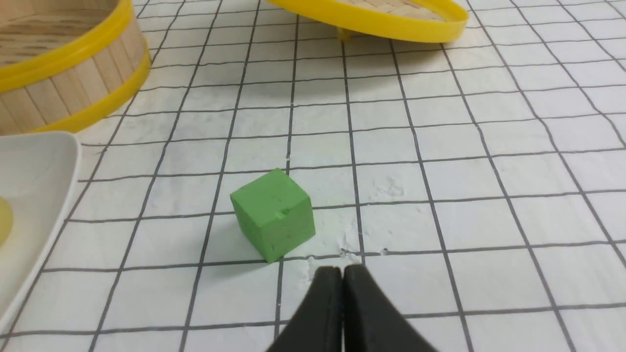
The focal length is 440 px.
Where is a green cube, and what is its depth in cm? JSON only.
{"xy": [270, 201], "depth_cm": 23.6}
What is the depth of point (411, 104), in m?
0.35
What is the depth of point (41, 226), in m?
0.28
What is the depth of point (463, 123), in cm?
32.4
